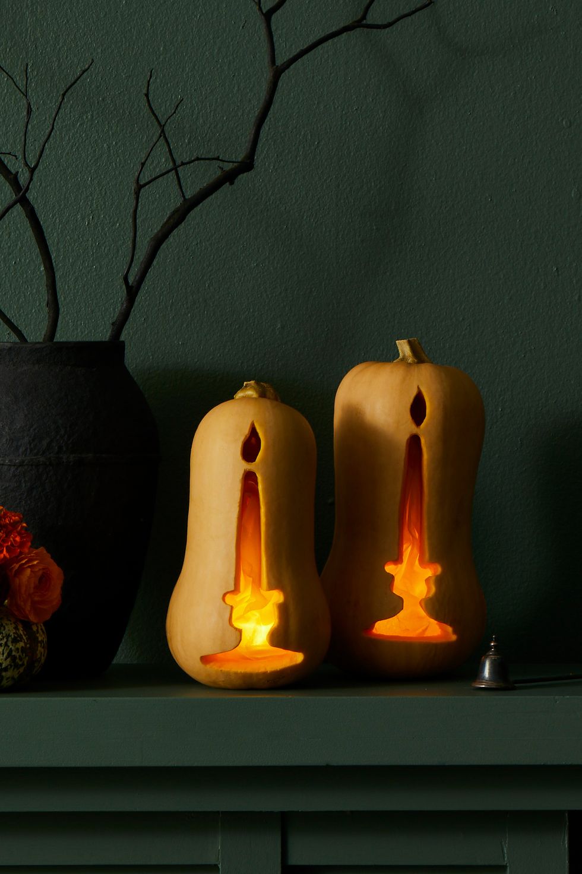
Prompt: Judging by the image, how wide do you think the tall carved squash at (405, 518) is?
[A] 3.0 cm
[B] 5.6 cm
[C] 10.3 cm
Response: C

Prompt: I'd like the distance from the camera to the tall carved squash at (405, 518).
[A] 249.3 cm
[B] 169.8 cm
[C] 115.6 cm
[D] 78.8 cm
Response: C

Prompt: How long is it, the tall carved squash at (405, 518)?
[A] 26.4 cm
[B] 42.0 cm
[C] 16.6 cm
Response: A

